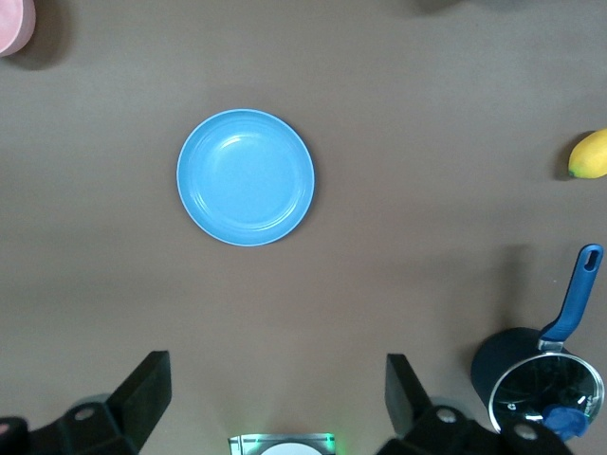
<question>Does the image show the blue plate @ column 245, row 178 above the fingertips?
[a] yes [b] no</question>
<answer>[a]</answer>
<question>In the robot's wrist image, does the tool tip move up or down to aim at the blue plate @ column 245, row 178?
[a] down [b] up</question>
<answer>[b]</answer>
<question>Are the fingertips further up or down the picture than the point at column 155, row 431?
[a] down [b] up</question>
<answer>[b]</answer>
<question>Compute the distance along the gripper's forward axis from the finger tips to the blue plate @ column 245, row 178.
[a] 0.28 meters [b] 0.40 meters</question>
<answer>[b]</answer>
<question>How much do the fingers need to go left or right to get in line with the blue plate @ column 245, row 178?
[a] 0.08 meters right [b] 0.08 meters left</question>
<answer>[b]</answer>
